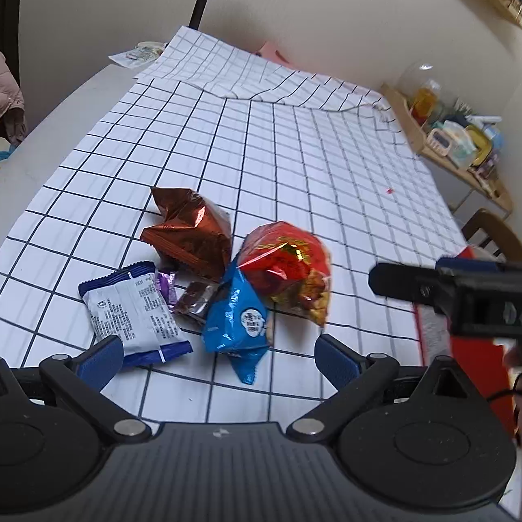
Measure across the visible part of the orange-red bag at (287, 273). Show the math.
Actual size ≈ 6.6 cm
Edge pixels: (274, 300), (309, 232)
Apparent size = √((309 - 274)² + (300 - 232)²) = 76 px
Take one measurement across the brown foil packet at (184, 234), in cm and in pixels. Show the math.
Actual size ≈ 5.6 cm
Edge pixels: (171, 257), (206, 199)
Apparent size = √((206 - 171)² + (257 - 199)²) = 68 px
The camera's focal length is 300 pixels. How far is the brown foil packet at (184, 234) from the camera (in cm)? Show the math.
Depth = focal length · actual size / apparent size = 300 · 5.6 / 68 = 24.7 cm
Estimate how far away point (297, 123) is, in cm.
54.3
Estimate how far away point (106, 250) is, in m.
0.265
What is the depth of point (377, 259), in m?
0.358
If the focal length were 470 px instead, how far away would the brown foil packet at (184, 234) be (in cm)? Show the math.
Depth = focal length · actual size / apparent size = 470 · 5.6 / 68 = 38.7 cm
